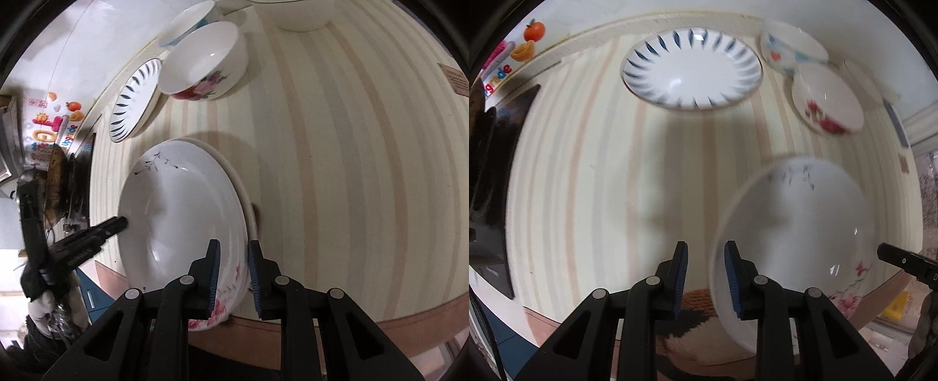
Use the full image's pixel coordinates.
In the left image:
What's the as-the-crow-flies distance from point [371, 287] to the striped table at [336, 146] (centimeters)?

About 12.9cm apart.

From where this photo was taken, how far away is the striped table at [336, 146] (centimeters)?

Estimated at 13.3cm.

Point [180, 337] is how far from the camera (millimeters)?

I'd say 44mm.

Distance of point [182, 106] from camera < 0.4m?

yes

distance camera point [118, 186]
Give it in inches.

Depth: 12.0in.

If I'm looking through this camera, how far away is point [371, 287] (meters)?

Around 0.110m.

